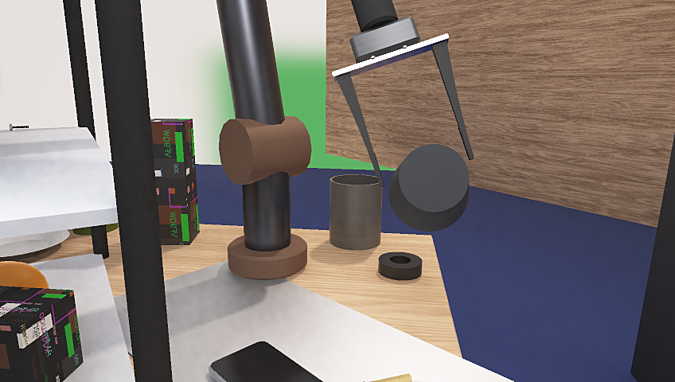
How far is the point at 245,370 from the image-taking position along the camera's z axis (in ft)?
1.422

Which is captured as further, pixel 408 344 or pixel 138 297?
pixel 408 344

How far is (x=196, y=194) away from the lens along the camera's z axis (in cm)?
83.0

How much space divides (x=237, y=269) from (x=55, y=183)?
1.200 ft

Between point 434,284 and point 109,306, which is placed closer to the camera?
point 109,306

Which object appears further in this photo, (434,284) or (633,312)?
(633,312)

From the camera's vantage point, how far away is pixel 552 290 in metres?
2.127

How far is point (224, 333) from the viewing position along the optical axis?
0.512 meters

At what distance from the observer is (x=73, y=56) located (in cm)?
64.9

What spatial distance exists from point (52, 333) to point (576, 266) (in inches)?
100.15

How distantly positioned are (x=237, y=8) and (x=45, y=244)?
520 mm

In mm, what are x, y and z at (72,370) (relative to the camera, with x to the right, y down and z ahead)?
(-250, 169, 428)

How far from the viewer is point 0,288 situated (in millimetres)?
427

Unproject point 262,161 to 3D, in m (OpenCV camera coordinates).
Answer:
(-0.101, -0.040, 0.609)

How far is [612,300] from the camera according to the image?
204.0 centimetres

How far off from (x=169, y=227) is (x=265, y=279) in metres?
0.236

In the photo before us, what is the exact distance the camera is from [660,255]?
4.533 ft
